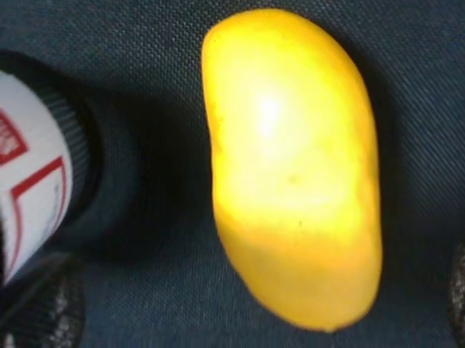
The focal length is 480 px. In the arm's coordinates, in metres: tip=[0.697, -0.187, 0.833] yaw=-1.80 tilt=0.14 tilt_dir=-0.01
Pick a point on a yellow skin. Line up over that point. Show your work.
Yellow skin: pixel (290, 117)
Spot straight below the gripper: (262, 215)
Gap right in the image: about 0.009 m
Gap up in the image: about 0.033 m
Image right, in the arm's axes = (cos(yaw), sin(yaw)) = (cos(-1.80), sin(-1.80)) = (-0.227, -0.974)
Image up, in the arm's axes = (-sin(yaw), cos(yaw)) = (0.974, -0.227)
Move = gap right * image right + gap up * image up = 0.009 * (-0.227, -0.974) + 0.033 * (0.974, -0.227) = (0.030, -0.016) m
Target = tip + move = (0.697, -0.187) + (0.030, -0.016) = (0.727, -0.203) m
Length of the move = sqrt(0.030^2 + (-0.016)^2) = 0.034 m
Lined up before moving (within 0.02 m)? 0.034 >= 0.02, so no
